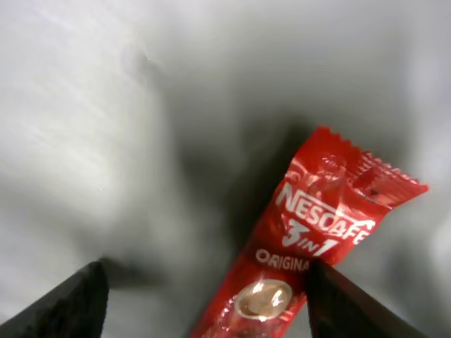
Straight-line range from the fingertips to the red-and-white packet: 48 mm.
